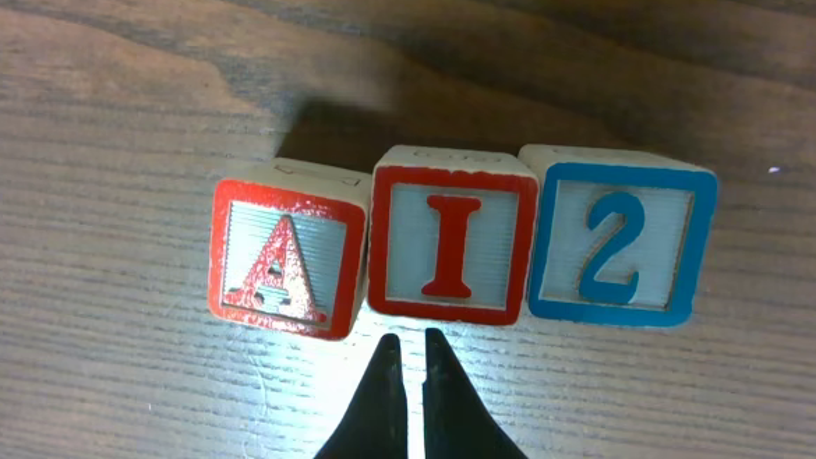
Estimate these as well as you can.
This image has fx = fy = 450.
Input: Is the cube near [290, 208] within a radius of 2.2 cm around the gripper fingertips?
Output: No.
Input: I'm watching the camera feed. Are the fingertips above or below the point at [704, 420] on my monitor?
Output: Above.
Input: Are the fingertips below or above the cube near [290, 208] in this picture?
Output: Below.
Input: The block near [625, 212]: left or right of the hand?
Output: right
